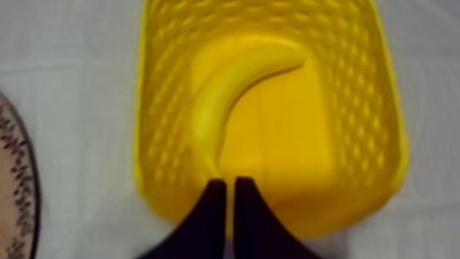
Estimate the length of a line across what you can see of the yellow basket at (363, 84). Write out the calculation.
Actual span ≈ 17.7 cm
Edges: (136, 89), (400, 102)
Apparent span = √((400 - 136)² + (102 - 89)²) = 264 px
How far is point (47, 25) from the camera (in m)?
0.37
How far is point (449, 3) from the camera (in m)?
0.41
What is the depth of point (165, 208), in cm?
21.8
